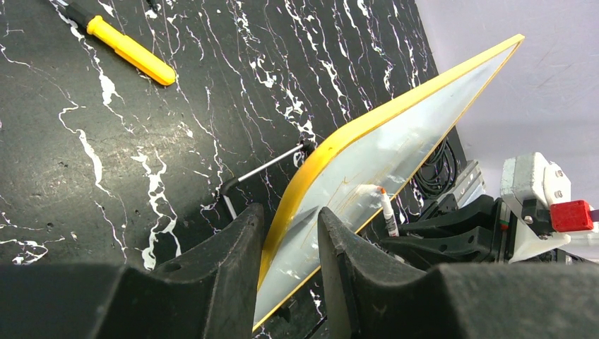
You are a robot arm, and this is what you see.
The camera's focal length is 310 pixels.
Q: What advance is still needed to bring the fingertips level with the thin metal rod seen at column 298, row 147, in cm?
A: about 21.4 cm
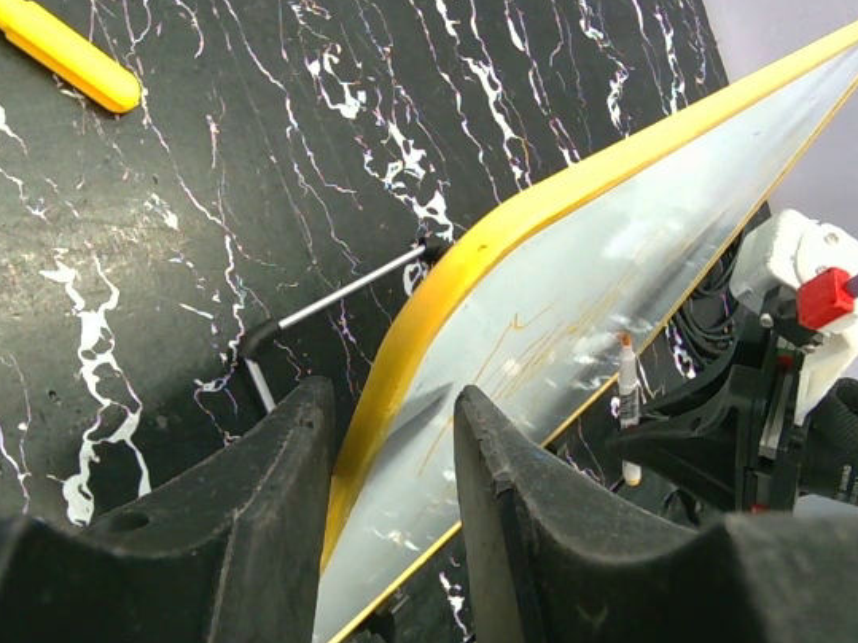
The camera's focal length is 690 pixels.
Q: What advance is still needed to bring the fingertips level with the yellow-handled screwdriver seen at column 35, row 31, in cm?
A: about 19.1 cm
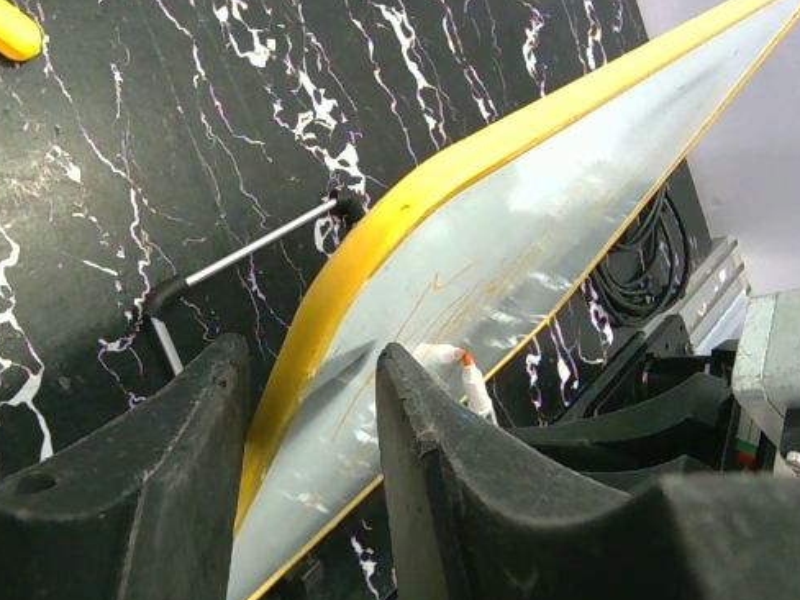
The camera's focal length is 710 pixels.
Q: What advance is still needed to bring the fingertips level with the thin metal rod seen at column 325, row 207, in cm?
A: about 21.3 cm
